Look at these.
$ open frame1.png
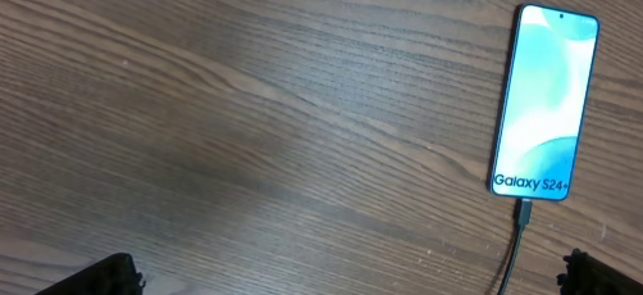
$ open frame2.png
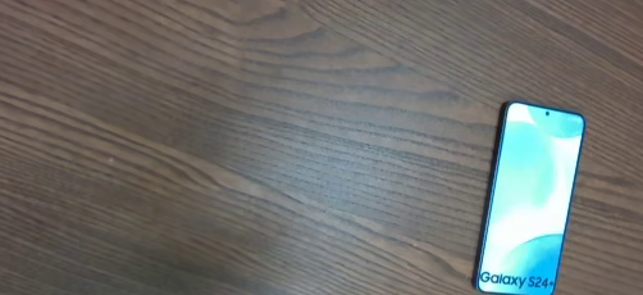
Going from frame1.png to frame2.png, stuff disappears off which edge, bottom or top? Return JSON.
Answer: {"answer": "bottom"}
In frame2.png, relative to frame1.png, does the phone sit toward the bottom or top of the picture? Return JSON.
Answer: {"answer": "bottom"}
